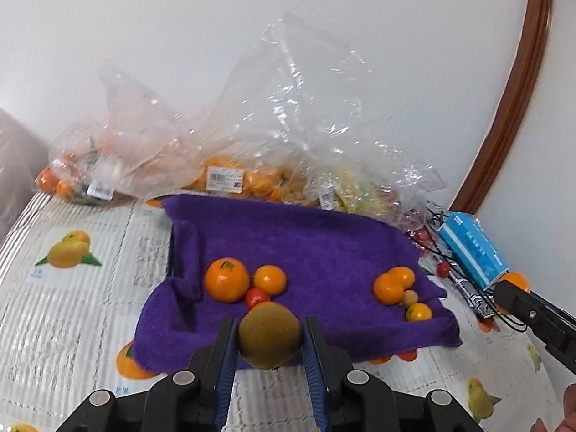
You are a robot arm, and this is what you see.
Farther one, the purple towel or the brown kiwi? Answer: The purple towel
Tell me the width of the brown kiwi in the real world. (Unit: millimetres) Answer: ~27 millimetres
